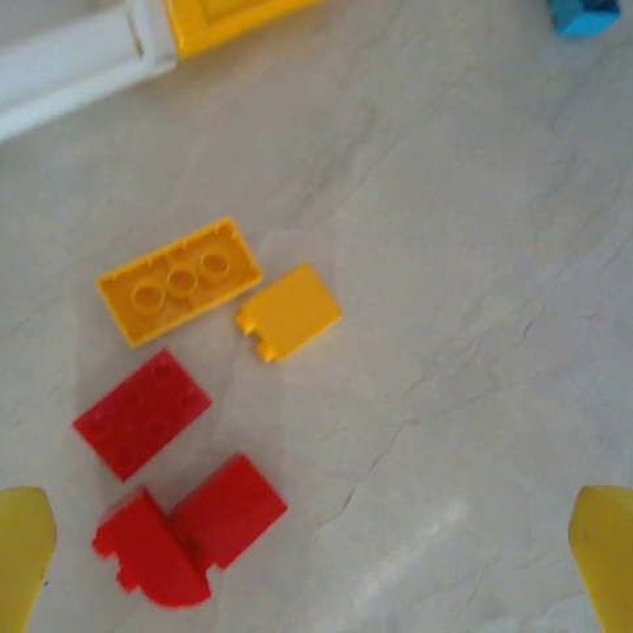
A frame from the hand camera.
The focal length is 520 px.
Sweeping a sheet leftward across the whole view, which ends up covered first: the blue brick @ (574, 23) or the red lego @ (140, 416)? the blue brick
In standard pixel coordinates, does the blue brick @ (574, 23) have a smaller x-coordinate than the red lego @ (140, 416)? no
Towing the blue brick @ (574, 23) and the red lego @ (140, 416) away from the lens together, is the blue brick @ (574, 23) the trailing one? no
